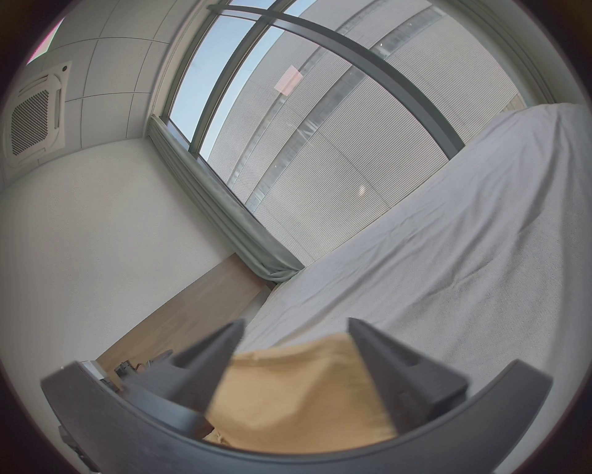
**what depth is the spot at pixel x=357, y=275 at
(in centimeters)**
52.0

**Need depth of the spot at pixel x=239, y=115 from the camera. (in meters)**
1.078

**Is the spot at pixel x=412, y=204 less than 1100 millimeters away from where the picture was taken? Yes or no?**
Yes

